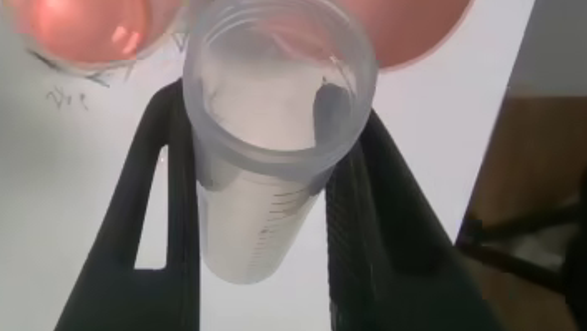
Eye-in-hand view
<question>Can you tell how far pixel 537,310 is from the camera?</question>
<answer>1299 mm</answer>
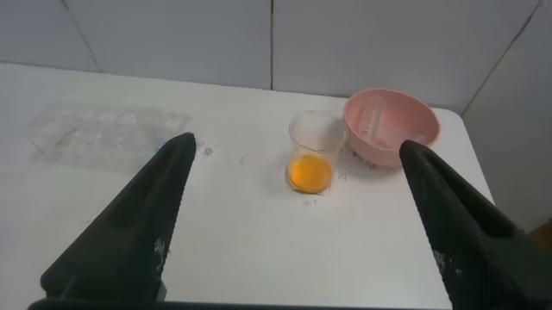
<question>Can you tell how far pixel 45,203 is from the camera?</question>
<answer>424 mm</answer>
